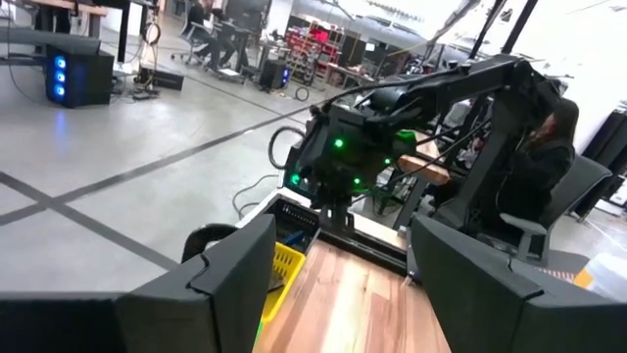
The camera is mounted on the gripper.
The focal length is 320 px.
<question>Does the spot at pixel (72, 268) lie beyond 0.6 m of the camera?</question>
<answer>yes</answer>
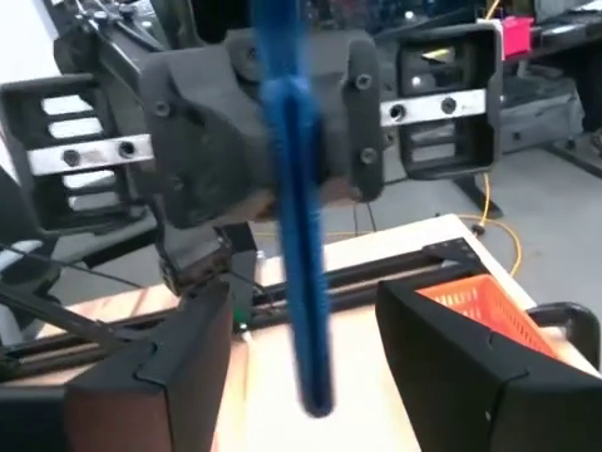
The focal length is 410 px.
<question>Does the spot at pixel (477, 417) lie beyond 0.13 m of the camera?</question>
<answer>no</answer>
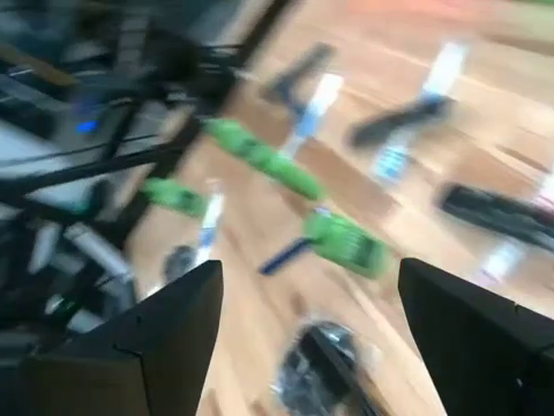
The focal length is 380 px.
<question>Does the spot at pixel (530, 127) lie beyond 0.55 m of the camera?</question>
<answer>no</answer>
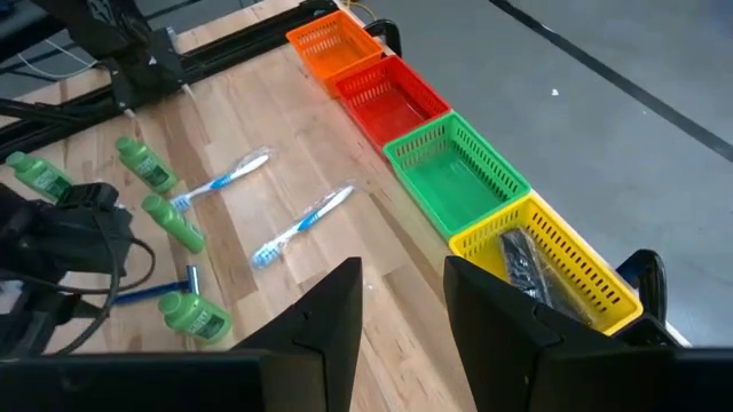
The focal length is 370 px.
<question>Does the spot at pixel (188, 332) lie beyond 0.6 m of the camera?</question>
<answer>no</answer>
